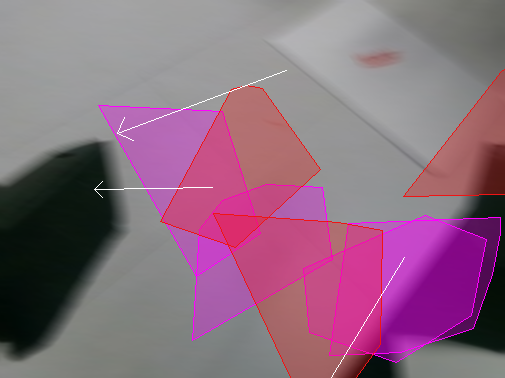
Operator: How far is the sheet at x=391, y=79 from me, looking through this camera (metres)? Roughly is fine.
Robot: 0.25 m, roughly.
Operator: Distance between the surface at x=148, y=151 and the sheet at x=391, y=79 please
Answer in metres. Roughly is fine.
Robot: roughly 0.18 m
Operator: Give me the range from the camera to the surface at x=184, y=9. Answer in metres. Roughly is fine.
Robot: About 0.26 m from the camera.
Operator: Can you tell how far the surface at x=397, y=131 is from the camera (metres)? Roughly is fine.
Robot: 0.23 m from the camera.
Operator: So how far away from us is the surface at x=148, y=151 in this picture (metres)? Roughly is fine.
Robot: Its depth is about 0.20 m.
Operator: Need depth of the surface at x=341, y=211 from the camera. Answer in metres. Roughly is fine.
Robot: It's roughly 0.20 m from the lens.
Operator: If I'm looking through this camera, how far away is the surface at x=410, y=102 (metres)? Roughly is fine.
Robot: Maybe 0.24 m.
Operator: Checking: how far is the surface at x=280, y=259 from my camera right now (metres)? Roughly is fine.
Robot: Maybe 0.18 m.
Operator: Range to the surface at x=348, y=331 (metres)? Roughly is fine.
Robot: Its depth is about 0.17 m.
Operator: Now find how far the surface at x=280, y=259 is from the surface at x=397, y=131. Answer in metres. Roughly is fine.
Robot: I'd say 0.12 m.
